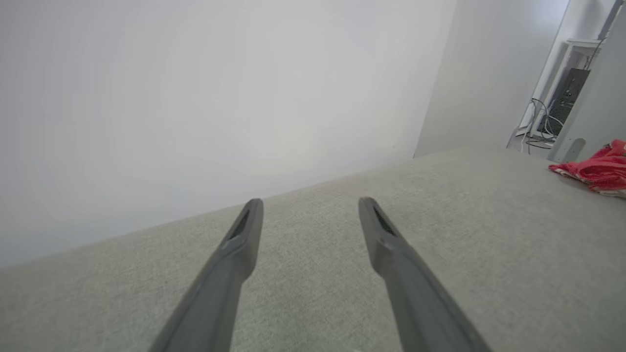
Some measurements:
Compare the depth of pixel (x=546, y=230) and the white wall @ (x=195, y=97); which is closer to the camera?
pixel (x=546, y=230)

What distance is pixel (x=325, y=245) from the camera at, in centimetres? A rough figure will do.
about 22 cm

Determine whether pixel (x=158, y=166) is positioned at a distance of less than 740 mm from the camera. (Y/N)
Y

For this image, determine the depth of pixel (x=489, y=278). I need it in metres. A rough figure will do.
about 0.19 m

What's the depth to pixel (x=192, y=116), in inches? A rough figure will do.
about 13 in

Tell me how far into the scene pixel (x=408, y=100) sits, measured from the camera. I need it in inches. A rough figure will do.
about 23 in

